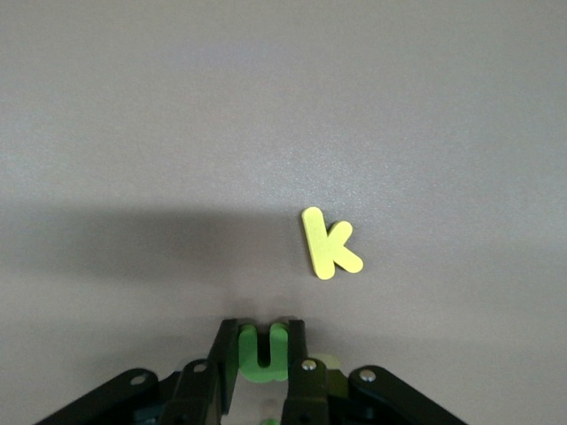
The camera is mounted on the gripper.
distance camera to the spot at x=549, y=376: 0.171 meters
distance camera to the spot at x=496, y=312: 0.169 meters
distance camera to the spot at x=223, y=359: 0.126 meters
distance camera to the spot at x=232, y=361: 0.138 meters
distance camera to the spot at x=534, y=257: 0.170 meters
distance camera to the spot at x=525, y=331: 0.170 meters
